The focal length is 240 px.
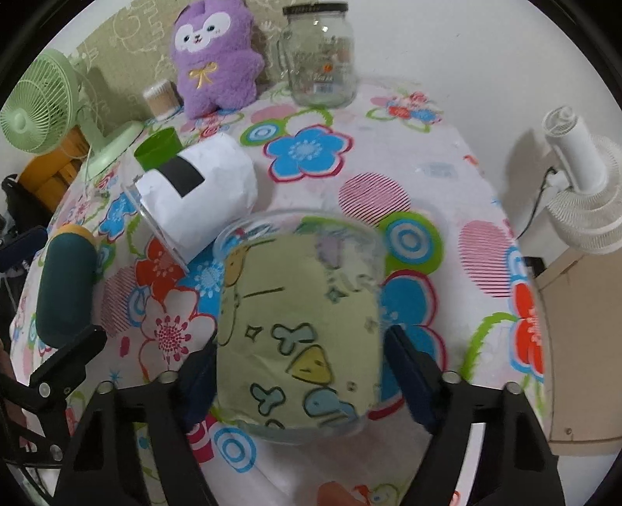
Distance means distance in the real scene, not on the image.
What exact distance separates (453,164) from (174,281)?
258 millimetres

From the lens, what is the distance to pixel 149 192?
0.345 ft

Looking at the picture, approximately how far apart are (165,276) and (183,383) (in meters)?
0.11

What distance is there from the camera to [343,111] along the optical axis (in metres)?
0.24

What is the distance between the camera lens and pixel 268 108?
0.864ft

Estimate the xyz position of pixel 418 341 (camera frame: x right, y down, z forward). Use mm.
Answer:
(61, 42, 118)

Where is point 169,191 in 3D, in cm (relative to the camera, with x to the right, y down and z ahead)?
(-7.6, -4.0, 11.0)

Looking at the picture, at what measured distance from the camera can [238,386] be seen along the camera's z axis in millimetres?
65

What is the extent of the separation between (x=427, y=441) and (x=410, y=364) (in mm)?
62

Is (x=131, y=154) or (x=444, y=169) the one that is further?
(x=131, y=154)

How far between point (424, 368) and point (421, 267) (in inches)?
3.08

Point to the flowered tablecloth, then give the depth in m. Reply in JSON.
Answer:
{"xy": [428, 164], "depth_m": 0.183}

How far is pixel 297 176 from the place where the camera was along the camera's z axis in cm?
18.7

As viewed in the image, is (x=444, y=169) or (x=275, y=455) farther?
(x=444, y=169)

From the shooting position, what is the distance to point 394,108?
239mm

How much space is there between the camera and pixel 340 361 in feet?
0.21

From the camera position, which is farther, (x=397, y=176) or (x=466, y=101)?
(x=466, y=101)

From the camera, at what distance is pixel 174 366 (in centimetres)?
12.4
